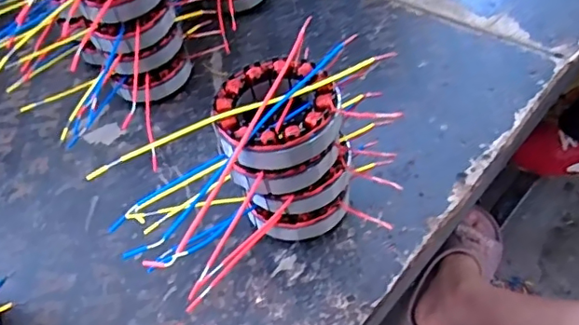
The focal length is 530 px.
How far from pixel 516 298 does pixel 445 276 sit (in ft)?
0.431

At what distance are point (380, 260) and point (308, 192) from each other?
83 mm

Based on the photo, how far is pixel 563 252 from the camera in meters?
0.993

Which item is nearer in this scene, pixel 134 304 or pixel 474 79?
pixel 134 304

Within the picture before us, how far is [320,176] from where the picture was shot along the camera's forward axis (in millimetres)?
375

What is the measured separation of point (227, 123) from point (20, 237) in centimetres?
24.3

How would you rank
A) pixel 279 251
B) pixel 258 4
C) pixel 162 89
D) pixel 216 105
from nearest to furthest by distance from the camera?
pixel 216 105 → pixel 279 251 → pixel 162 89 → pixel 258 4

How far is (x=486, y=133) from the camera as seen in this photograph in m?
0.489

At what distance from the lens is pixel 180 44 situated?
21.58 inches

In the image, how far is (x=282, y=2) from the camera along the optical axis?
2.151 feet

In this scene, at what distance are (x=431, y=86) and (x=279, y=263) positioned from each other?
244mm

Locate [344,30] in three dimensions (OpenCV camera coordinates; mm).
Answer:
(59, -143, 608)

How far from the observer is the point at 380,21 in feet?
2.005

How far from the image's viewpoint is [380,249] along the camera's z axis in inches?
16.67

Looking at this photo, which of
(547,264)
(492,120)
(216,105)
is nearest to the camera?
(216,105)

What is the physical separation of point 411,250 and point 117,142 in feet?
1.006

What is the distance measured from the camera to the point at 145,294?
0.413m

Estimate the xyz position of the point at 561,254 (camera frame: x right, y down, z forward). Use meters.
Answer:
(0.498, 0.172, 0.989)

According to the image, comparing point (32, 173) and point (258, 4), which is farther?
point (258, 4)

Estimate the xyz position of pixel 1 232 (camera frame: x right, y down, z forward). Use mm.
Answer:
(-263, 64, 466)

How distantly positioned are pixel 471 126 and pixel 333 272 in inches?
7.70

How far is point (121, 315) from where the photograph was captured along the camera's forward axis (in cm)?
40.2
